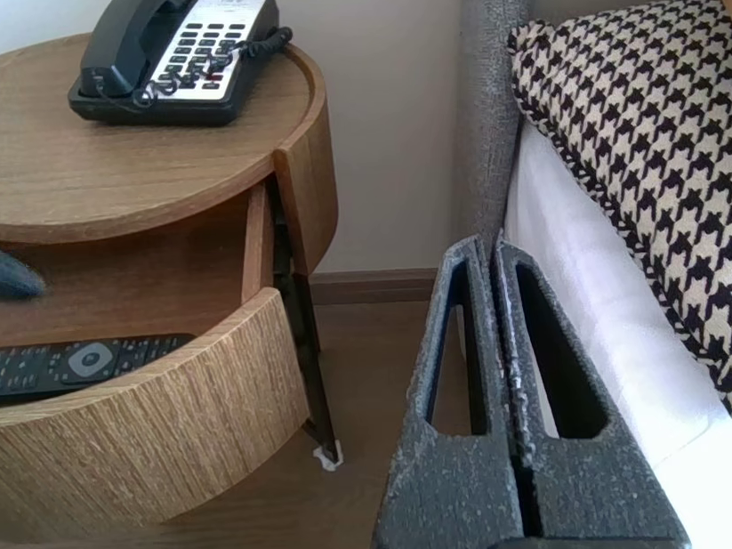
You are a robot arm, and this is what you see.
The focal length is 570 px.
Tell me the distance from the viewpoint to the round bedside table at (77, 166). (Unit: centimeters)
51 cm
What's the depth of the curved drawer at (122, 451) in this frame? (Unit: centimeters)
35 cm
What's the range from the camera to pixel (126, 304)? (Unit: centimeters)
53 cm
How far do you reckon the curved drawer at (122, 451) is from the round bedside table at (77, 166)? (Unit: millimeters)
275 mm
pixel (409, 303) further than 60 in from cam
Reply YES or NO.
NO
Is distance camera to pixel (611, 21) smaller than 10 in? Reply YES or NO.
NO
